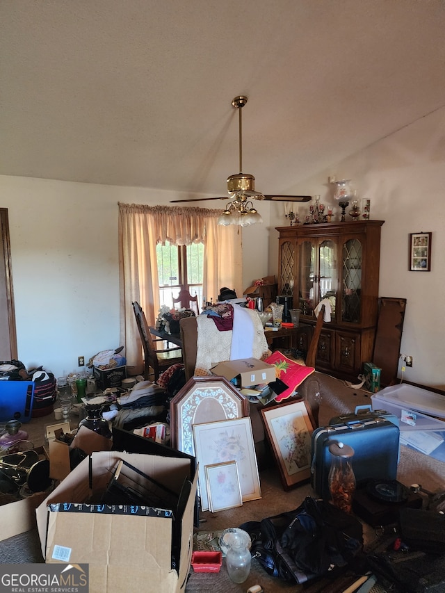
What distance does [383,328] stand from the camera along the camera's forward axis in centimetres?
410

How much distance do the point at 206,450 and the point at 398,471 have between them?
4.20 ft

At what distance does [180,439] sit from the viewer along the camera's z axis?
6.42 ft

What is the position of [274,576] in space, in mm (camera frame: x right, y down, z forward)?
(222, 1201, 1478)

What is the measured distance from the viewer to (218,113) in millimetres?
3029

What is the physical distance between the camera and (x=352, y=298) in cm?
423

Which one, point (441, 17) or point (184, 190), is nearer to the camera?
point (441, 17)

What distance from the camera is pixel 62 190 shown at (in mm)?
3934

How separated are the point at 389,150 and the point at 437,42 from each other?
152cm

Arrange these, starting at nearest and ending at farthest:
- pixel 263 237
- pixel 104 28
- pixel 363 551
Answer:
pixel 363 551
pixel 104 28
pixel 263 237

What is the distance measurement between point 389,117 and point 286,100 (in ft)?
4.22

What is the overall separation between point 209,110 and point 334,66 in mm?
1036

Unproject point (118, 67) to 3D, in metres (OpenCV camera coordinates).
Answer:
(-0.70, -1.54, 2.32)

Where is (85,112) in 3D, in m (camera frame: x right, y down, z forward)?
(-1.10, -1.48, 2.77)

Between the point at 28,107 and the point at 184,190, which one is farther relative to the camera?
the point at 184,190

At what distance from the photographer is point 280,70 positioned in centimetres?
260

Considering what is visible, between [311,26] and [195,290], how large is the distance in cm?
340

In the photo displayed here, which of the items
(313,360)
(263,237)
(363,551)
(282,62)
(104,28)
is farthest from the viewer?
(263,237)

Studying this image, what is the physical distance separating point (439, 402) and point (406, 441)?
0.98 metres

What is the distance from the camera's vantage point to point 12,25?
75.4 inches

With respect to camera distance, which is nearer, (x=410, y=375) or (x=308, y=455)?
(x=308, y=455)

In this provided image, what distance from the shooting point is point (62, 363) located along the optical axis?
4.09 metres

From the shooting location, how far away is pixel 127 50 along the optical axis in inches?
86.0
